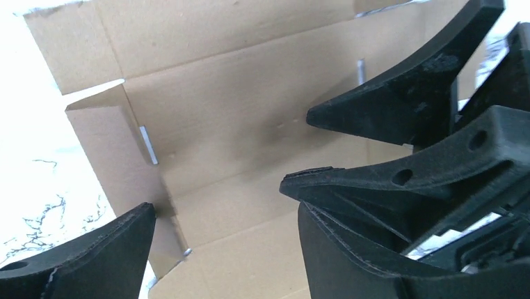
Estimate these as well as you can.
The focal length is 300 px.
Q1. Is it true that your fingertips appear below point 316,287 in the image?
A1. no

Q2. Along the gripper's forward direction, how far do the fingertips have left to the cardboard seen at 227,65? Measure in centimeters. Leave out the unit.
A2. 11.1

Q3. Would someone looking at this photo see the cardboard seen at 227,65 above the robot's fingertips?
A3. yes

